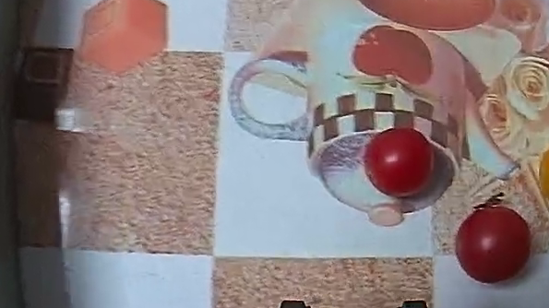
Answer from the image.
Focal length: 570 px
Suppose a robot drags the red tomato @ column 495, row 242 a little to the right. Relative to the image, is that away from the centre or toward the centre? away from the centre
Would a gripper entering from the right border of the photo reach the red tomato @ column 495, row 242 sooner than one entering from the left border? yes
